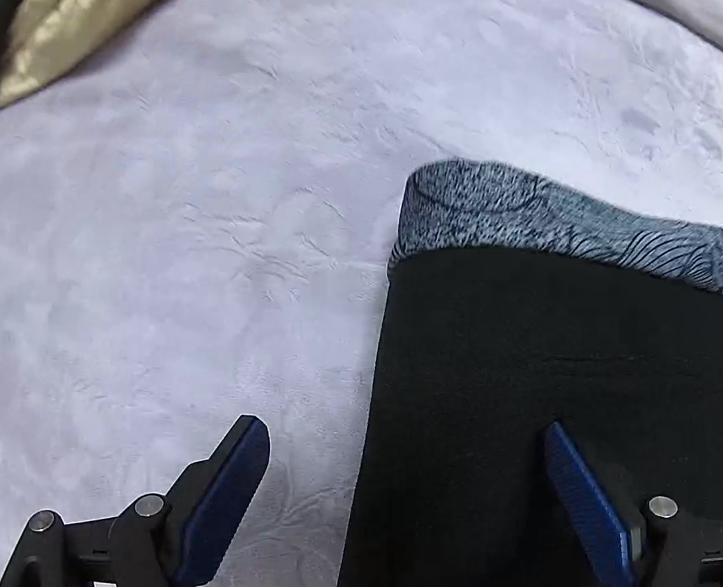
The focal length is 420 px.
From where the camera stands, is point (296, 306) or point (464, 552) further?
point (296, 306)

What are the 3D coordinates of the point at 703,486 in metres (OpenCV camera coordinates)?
(0.118, 0.068, 0.097)

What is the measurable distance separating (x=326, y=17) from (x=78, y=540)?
0.264 meters

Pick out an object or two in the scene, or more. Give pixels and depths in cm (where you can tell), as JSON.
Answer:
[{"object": "lilac bedspread", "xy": [200, 254], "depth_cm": 17.9}, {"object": "pants", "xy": [591, 456]}, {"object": "grey patterned waistband", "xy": [604, 247]}]

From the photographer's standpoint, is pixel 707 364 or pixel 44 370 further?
pixel 44 370

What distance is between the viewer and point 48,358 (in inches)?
6.74

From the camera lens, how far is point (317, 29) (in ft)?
0.676

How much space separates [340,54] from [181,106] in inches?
3.65

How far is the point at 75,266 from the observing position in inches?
7.23

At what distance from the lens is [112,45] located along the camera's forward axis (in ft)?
0.703

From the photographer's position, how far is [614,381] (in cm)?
11.6

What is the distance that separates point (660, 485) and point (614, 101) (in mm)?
209

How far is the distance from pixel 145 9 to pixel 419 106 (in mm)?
209

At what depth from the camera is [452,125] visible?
0.192 metres

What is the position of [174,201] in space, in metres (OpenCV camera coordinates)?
(-0.094, -0.046, 0.190)

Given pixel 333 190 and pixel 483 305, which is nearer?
pixel 483 305

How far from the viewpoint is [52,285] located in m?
0.181

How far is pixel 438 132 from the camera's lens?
0.632 ft
